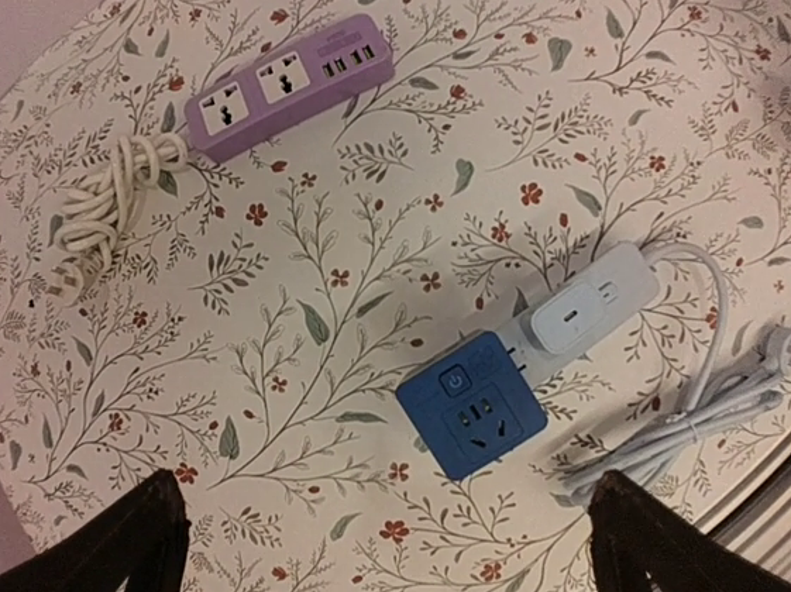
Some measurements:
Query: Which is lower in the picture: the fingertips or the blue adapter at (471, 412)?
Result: the fingertips
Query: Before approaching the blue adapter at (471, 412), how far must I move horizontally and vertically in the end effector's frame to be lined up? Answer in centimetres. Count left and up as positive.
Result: (-4.2, -7.7)
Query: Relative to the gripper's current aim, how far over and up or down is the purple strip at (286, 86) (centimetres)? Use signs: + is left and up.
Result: (+7.2, +6.2)
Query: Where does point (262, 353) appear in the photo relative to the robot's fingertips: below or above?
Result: above
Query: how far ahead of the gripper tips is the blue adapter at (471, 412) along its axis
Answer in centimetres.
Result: 11.2
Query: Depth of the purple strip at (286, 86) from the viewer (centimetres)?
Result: 32.5
